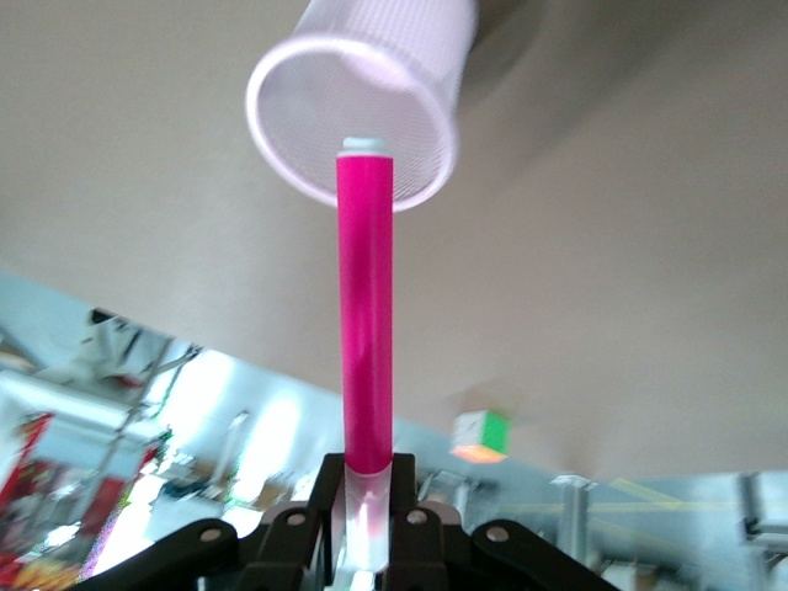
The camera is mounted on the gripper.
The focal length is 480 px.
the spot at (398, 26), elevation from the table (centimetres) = 6.6
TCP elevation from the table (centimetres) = 21.8
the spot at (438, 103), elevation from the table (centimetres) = 10.3
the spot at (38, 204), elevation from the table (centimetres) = 0.0
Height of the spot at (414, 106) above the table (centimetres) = 3.9
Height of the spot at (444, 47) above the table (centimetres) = 5.0
